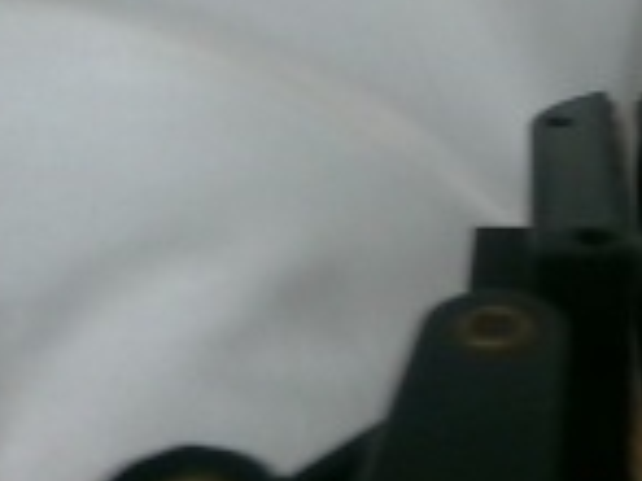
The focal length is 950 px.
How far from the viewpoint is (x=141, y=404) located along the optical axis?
14.5 centimetres

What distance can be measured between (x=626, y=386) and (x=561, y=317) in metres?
0.013

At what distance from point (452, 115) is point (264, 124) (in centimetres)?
3.3

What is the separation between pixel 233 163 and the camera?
0.554ft

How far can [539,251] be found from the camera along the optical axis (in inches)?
3.03

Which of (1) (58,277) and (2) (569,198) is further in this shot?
(1) (58,277)

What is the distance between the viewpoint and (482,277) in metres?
0.087

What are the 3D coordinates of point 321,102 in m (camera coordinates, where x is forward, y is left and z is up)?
(0.172, 0.000, 0.025)

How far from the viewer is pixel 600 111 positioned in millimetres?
105

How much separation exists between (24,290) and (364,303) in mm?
53

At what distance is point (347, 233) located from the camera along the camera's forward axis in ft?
0.525

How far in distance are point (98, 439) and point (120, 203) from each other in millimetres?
42

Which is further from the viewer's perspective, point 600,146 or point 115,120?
point 115,120

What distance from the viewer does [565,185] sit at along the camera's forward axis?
86 mm

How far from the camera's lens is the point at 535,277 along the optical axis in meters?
0.078

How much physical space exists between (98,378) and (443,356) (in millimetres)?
91

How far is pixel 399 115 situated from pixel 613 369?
9.5 centimetres

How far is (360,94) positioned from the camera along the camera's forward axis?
0.558ft

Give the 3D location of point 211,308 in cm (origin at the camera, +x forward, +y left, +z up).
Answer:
(15.3, 1.5, -1.0)

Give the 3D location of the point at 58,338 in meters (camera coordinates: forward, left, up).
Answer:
(0.158, 0.038, -0.014)

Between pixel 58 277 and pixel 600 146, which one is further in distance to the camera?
pixel 58 277
